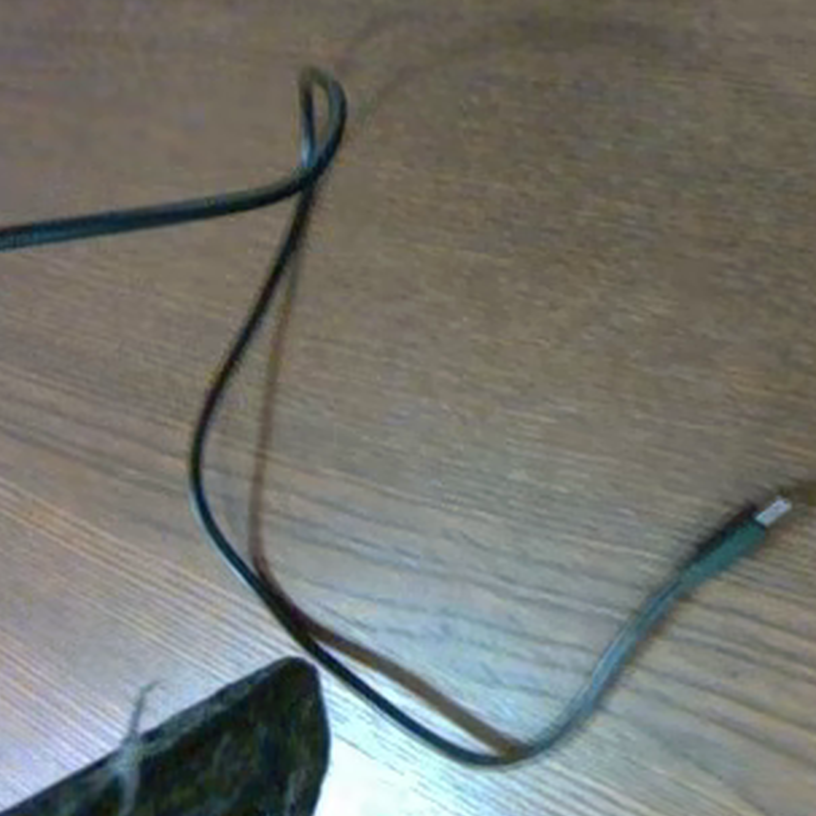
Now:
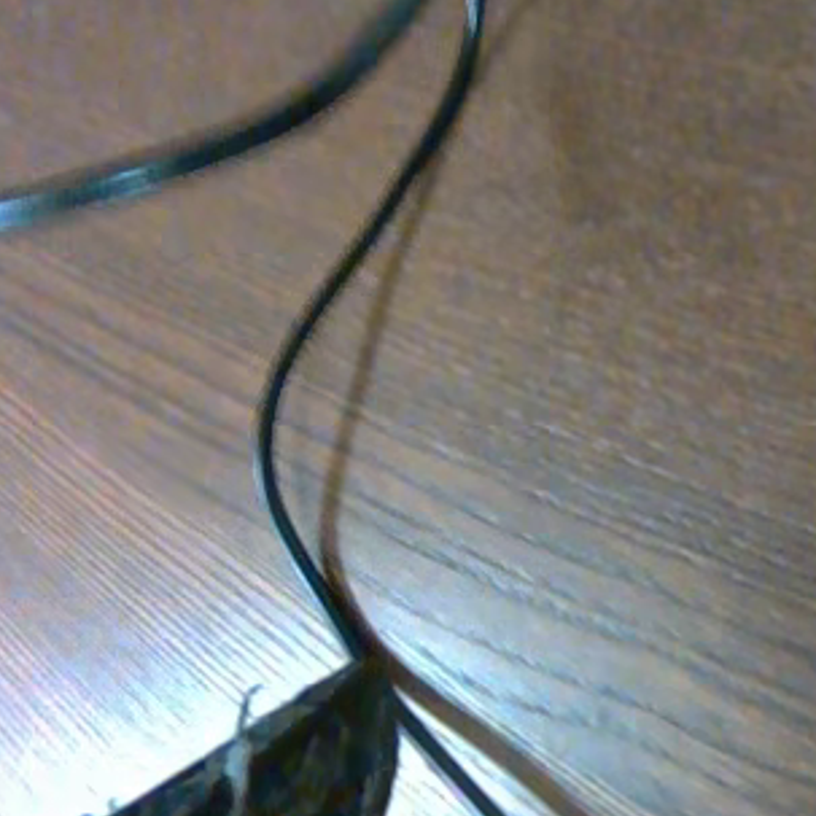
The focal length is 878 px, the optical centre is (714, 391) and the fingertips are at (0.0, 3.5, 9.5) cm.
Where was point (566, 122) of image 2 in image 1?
[378, 231]
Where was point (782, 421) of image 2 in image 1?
[531, 420]
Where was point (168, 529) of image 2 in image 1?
[136, 558]
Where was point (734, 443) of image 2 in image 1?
[504, 439]
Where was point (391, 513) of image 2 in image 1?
[295, 520]
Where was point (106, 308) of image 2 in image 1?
[65, 402]
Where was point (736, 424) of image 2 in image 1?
[504, 426]
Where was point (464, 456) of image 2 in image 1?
[338, 473]
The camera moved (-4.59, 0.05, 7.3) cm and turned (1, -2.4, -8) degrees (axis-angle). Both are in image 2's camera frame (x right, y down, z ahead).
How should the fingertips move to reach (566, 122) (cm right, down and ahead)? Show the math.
Same point in image 1: (378, 231)
Lens distortion: small
With the camera's turn undone = (378, 231) rotated by (-1, 2.4, 8) degrees = (444, 207)
Parallax in x = 444 - 566 = -122 px
Pixels from centre = 444 - 714 = -270 px
Depth = (focal length · move right - pixels from centre · move ahead) / parallax = (878 · (-4.59) - (-270) · 7.3) / (-122) = (-4030.02 - (-1971)) / (-122) = -2059.02 / (-122) = 16.9 cm
Right of the camera = (x - centre x) · depth / focal length = (566 - 714) · 16.9 / 878 = -2.8 cm
Down from the camera = (y - centre y) · depth / focal length = (122 - 391) · 16.9 / 878 = -5.2 cm
From the fingertips = (right, down, depth) - fingertips = (-2.8, -5.2, 16.9) - (0.0, 3.5, 9.5) = (-2.8, -8.7, 7.4) cm
Between the fingers? no
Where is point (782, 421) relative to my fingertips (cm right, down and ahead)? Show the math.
Same point in image 1: (531, 420)
Lens distortion: small
With the camera's turn undone = (531, 420) rotated by (-1, 2.4, 8) degrees = (566, 412)
Parallax in x = 566 - 782 = -216 px
Pixels from centre = 566 - 714 = -148 px
Depth = (focal length · move right - pixels from centre · move ahead) / parallax = (878 · (-4.59) - (-148) · 7.3) / (-216) = (-4030.02 - (-1080.4)) / (-216) = -2949.62 / (-216) = 13.7 cm
Right of the camera = (x - centre x) · depth / focal length = (782 - 714) · 13.7 / 878 = 1.1 cm
Down from the camera = (y - centre y) · depth / focal length = (421 - 391) · 13.7 / 878 = 0.5 cm
From the fingertips = (right, down, depth) - fingertips = (1.1, 0.5, 13.7) - (0.0, 3.5, 9.5) = (1.1, -3.0, 4.2) cm
Between the fingers? no
